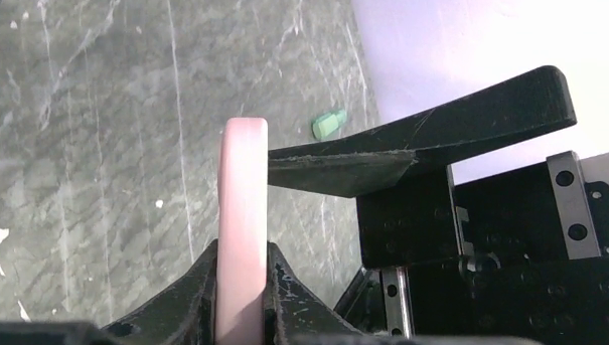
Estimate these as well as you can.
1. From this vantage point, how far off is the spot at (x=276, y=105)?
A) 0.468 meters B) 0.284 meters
A
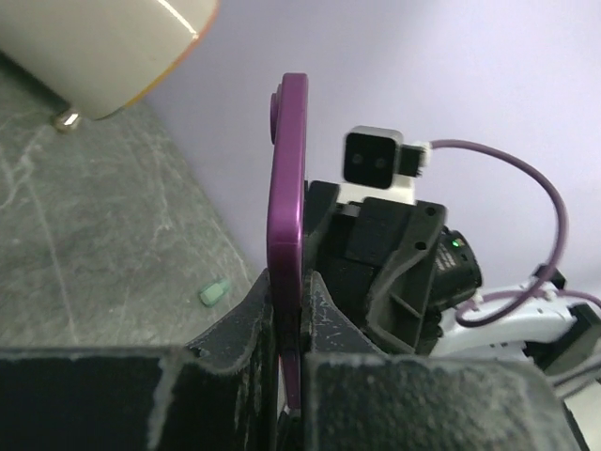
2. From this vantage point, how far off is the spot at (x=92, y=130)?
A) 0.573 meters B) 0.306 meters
A
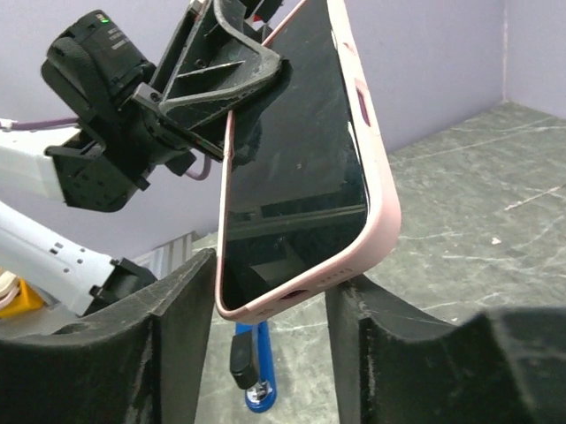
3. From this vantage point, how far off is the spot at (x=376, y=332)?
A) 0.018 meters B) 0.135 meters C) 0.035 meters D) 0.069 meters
D
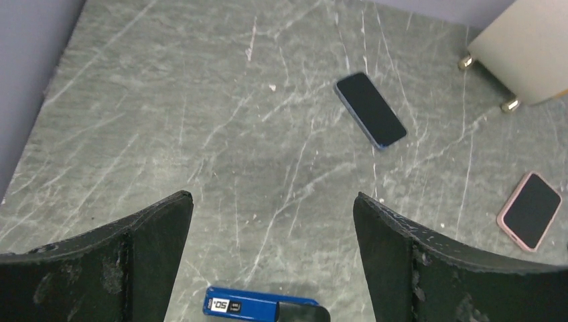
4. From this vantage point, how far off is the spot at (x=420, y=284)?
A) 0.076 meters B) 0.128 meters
A
